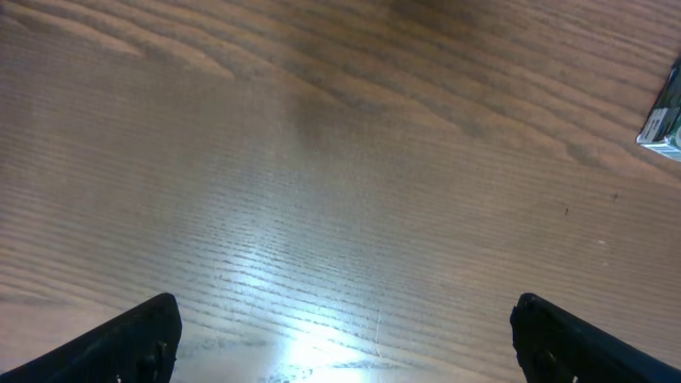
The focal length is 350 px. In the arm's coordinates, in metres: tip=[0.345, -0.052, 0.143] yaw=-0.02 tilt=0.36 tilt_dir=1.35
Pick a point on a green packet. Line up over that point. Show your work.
Green packet: at (658, 137)
Where the gripper would land: (326, 216)
Error right in the image ≈ 0.232 m
Error up in the image ≈ 0.058 m
Image right, in the arm's axes = (cos(yaw), sin(yaw)) = (cos(-0.02), sin(-0.02)) = (1.000, -0.020)
Image up, in the arm's axes = (-sin(yaw), cos(yaw)) = (0.020, 1.000)
Move = error right × image right + error up × image up = 0.232 × (1.000, -0.020) + 0.058 × (0.020, 1.000) = (0.233, 0.053) m
Target = tip + move = (0.345, -0.052) + (0.233, 0.053) = (0.578, 0.001) m
Distance to move = √(0.233² + 0.053²) = 0.239 m
Lined up before moving (within 0.02 m)? 0.239 ≥ 0.02, so no
